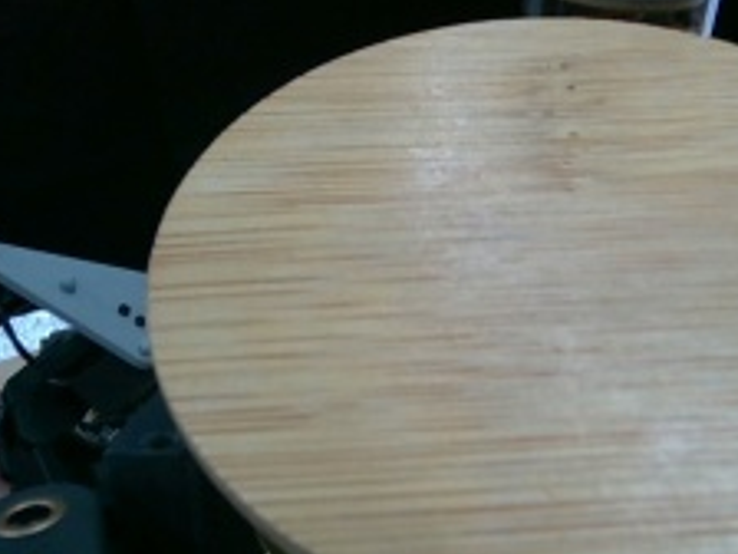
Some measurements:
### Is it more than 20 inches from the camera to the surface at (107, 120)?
Yep.

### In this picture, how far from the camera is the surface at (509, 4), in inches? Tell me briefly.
The surface at (509, 4) appears at a camera distance of 56.3 inches.

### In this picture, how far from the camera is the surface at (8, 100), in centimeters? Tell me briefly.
Looking through the camera, the surface at (8, 100) is about 115.0 centimeters away.

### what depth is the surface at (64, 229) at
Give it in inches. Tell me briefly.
The distance between the lens and the surface at (64, 229) is 50.8 inches.

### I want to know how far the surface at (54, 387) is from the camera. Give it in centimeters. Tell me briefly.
The distance between the lens and the surface at (54, 387) is 30.1 centimeters.

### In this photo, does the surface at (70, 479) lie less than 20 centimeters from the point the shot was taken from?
Nope.

